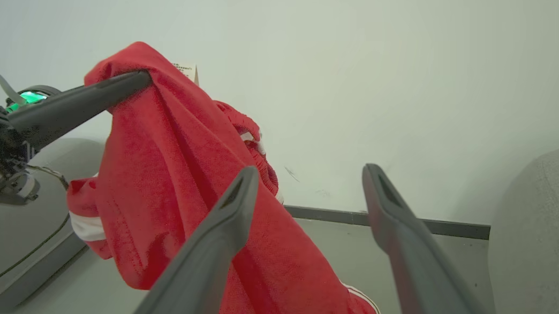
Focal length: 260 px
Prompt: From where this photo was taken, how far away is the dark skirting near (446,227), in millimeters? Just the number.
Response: 596

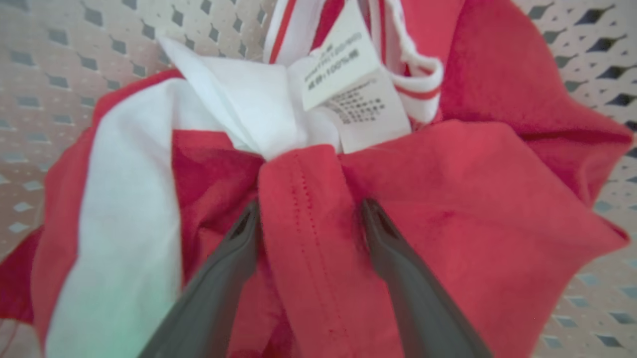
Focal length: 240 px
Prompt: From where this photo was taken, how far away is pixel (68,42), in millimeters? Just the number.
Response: 78

